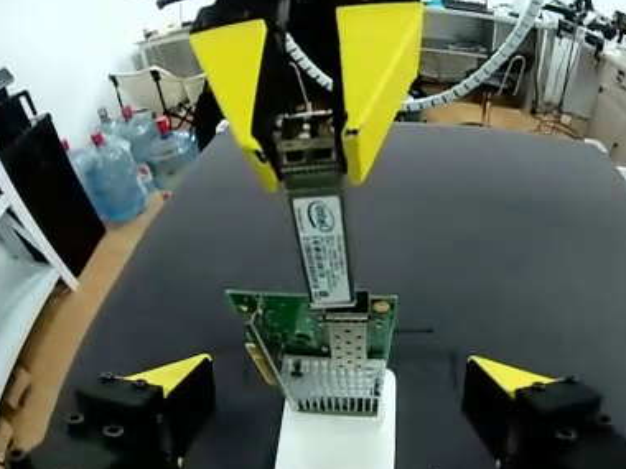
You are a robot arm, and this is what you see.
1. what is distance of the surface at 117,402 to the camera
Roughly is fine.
Measured from the camera, the surface at 117,402 is 6 centimetres away.
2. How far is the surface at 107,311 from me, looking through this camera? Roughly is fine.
Seen from the camera, the surface at 107,311 lies at a depth of 31 centimetres.
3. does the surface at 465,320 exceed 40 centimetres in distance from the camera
no
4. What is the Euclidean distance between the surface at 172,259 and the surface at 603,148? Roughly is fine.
In the real scene, the surface at 172,259 and the surface at 603,148 are separated by 71 centimetres, point to point.
